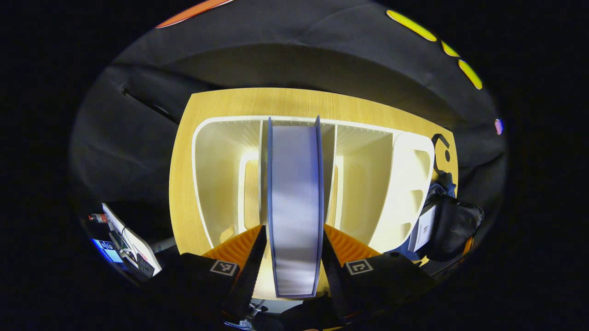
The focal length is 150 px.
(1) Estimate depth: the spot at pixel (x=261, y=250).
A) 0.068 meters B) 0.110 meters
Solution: B
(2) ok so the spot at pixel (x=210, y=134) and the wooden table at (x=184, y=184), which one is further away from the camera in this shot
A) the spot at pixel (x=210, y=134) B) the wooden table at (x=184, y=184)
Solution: B
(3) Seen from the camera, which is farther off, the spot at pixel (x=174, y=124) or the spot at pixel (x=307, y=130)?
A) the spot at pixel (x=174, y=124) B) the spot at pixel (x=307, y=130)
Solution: A
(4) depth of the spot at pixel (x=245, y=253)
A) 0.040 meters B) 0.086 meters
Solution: B
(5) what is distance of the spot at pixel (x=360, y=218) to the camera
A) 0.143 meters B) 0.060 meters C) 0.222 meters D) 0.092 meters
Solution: C
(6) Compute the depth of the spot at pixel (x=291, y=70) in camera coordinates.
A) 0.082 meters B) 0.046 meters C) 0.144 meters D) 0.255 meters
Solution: D
